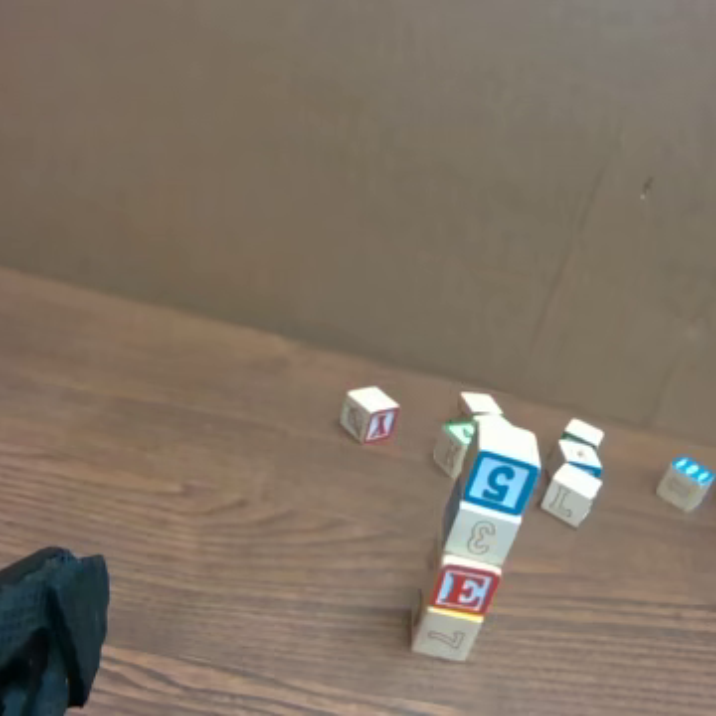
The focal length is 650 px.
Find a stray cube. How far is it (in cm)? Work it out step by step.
Pixel: (571, 488)
Endpoints: (558, 516), (583, 471)
Apparent span = √((583 - 558)² + (516 - 471)²) = 51 px
Real span ≈ 3.8 cm
Depth = focal length × real span / apparent span = 650 × 3.8 / 51 = 48.4 cm
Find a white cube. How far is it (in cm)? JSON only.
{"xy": [581, 430], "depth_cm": 55.1}
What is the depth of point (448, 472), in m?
0.489
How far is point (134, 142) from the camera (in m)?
0.579
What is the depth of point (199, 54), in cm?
54.6
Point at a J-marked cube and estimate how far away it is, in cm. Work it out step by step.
Pixel: (368, 414)
Endpoints: (364, 442), (374, 385)
Apparent span = √((374 - 364)² + (442 - 385)²) = 58 px
Real span ≈ 4.6 cm
Depth = focal length × real span / apparent span = 650 × 4.6 / 58 = 51.6 cm
